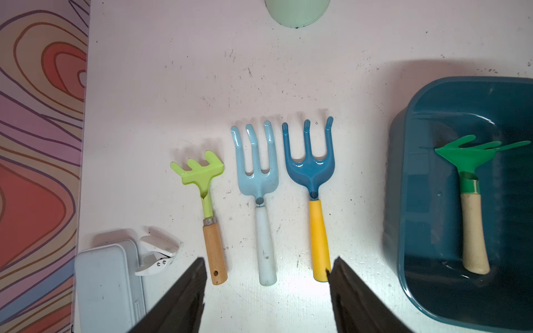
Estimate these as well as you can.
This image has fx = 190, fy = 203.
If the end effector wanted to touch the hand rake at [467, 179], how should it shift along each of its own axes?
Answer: 0.261 metres to the right, 0.038 metres down, 0.145 metres forward
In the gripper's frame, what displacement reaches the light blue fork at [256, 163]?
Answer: 0.016 metres to the left, 0.042 metres down, 0.194 metres forward
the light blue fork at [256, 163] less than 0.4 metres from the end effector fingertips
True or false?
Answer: true
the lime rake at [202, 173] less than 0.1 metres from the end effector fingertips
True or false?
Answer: false
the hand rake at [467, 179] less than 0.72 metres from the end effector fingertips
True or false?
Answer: true
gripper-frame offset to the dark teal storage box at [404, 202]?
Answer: 0.148 metres to the right, 0.037 metres down, 0.100 metres forward
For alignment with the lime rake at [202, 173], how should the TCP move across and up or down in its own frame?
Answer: 0.100 metres to the left, 0.054 metres down
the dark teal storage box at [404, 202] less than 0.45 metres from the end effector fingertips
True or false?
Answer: true
